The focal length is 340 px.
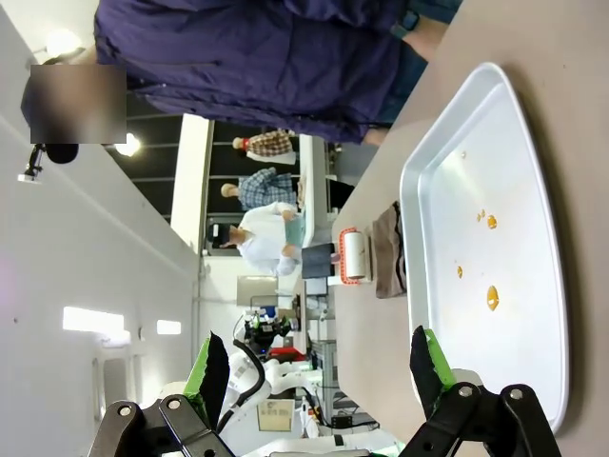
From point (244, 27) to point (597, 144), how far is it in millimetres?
555

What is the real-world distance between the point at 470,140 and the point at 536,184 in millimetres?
128

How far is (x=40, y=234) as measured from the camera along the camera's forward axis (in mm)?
1847

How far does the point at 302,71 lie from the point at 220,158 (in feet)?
16.730

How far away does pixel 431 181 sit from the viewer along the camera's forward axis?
479mm

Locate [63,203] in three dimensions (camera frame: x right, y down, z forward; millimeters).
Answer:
(-1763, -240, 2124)

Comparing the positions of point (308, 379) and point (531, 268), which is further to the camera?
point (308, 379)

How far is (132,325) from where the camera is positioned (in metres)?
3.240

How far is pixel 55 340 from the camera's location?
1.918 meters

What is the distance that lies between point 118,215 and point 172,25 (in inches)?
117.81

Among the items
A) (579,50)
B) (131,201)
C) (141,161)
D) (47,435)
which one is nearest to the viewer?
(579,50)

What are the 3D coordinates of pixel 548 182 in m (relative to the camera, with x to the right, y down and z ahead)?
(0.206, -0.045, 0.241)

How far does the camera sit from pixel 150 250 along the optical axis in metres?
3.878

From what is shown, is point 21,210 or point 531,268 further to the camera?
point 21,210

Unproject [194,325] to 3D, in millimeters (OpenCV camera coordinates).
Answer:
(-1826, 1484, 5505)

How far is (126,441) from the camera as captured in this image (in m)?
0.080

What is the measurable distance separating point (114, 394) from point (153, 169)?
12.196 feet

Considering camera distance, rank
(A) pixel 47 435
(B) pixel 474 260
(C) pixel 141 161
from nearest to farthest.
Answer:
1. (B) pixel 474 260
2. (A) pixel 47 435
3. (C) pixel 141 161

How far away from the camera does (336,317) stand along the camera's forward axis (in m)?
1.201

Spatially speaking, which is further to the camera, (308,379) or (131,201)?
(131,201)

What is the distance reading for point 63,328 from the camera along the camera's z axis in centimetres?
204.0

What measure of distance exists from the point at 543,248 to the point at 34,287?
8.129ft

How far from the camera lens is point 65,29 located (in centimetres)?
175.4
